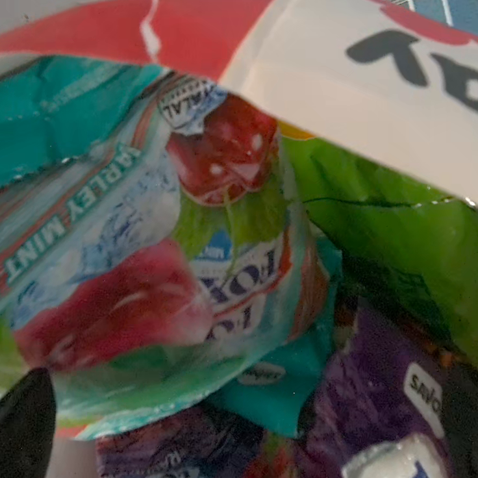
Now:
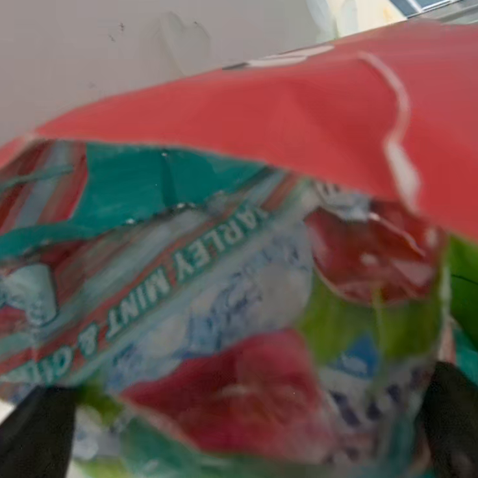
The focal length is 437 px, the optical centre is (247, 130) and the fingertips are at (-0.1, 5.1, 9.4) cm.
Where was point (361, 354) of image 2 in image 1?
[218, 244]
